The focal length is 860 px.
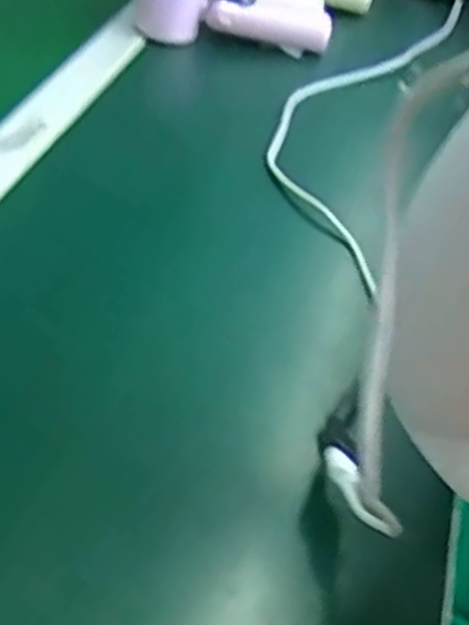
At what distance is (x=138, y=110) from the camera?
0.71 meters

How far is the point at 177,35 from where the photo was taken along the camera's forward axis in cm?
75.9

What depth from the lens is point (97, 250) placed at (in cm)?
72.5

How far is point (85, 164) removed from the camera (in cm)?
70.9

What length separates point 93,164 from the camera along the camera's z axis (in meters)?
0.71

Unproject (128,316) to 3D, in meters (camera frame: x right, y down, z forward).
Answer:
(-0.091, 0.004, 0.729)

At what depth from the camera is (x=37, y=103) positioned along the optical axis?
64.3 cm

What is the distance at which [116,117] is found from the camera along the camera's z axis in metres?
0.71

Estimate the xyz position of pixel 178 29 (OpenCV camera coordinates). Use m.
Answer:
(-0.050, -0.249, 0.756)

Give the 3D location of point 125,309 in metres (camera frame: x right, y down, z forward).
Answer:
(-0.094, -0.003, 0.729)

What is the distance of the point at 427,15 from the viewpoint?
3.001 ft

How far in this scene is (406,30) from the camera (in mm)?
895
